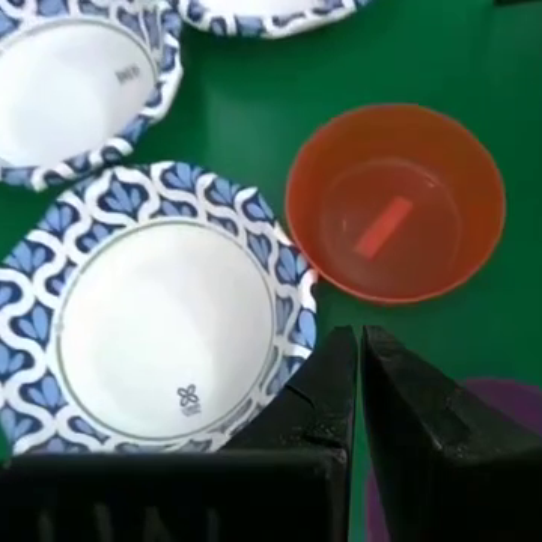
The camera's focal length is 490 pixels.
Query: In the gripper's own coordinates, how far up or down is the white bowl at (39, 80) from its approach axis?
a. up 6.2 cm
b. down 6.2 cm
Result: a. up 6.2 cm
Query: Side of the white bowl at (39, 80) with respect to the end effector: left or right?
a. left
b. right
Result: a. left
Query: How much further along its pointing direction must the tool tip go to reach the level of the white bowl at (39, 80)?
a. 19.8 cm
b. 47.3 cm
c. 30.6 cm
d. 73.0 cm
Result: c. 30.6 cm
